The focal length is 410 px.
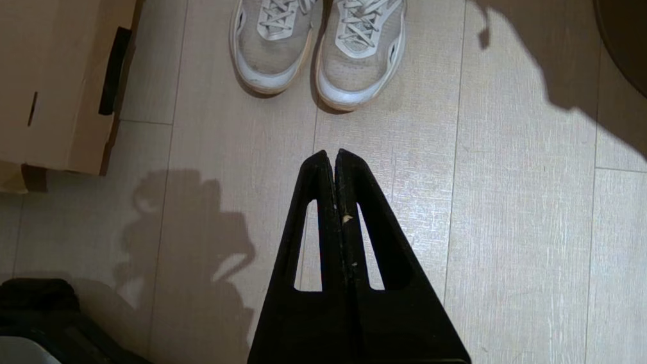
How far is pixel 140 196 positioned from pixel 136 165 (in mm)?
45

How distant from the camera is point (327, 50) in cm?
54.9

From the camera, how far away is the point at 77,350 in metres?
0.34

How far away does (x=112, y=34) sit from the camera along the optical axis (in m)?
0.49

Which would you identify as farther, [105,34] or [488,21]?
[488,21]

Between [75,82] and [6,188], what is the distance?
149 millimetres

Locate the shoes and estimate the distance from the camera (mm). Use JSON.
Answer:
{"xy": [355, 40], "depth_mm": 541}

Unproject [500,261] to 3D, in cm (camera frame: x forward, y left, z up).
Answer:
(60.6, -25.1, -11.3)

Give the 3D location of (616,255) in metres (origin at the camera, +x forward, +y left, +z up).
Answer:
(0.617, -0.419, -0.105)

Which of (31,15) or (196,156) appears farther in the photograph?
(196,156)

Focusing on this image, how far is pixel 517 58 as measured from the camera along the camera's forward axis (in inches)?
24.15

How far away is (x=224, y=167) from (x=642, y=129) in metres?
0.61

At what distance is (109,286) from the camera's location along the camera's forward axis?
1.870ft

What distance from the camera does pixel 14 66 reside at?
0.45 meters

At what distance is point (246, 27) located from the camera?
21.58 inches

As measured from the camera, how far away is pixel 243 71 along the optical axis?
1.793 feet

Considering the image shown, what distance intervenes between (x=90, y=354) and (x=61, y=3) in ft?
1.27
